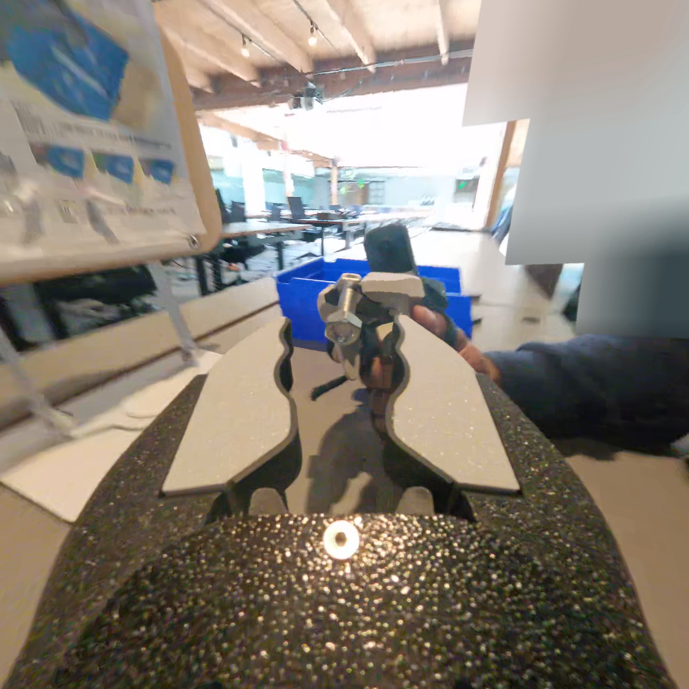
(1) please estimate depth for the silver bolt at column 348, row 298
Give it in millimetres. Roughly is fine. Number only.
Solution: 154
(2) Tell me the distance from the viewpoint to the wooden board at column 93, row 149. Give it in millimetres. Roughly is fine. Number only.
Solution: 254
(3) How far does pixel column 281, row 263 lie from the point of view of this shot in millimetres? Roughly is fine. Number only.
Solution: 3416
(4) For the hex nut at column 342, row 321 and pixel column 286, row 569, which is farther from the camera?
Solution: hex nut at column 342, row 321
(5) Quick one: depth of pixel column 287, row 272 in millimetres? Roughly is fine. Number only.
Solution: 469
